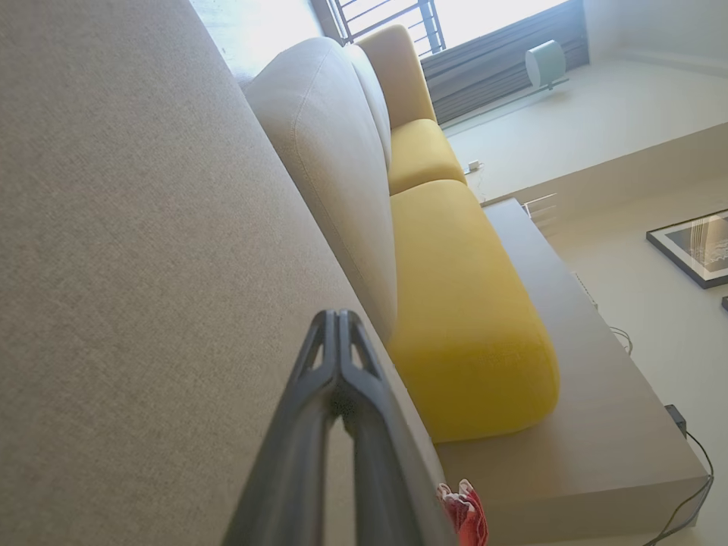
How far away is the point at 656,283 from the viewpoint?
1.483 meters

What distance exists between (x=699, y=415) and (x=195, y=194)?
143.6 centimetres

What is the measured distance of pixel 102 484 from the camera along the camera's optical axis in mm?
141

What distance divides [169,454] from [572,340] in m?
1.194

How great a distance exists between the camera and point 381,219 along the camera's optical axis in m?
1.036

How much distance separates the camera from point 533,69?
271.8cm

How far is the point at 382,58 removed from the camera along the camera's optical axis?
7.745 feet

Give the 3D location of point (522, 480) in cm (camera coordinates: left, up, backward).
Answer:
(-35.7, -46.8, -86.9)

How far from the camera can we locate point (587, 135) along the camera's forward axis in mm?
2066

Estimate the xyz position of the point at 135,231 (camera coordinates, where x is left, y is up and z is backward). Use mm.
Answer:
(119, 22, -182)

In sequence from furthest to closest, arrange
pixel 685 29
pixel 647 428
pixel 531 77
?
1. pixel 531 77
2. pixel 685 29
3. pixel 647 428

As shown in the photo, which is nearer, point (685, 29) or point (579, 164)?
point (579, 164)

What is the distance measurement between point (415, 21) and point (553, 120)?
1446 millimetres

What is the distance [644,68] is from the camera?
254.6 centimetres

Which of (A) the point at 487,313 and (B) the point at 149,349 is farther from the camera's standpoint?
(A) the point at 487,313

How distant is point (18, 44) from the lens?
0.487 feet

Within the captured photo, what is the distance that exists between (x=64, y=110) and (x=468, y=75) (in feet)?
11.300

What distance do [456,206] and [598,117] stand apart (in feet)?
4.810

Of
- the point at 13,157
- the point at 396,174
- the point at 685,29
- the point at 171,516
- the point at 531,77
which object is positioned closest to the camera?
the point at 13,157

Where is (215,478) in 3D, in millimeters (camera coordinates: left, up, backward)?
(79, -110, -193)

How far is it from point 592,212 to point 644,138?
1.363ft

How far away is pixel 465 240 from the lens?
1.178 m

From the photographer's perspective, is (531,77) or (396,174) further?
(531,77)
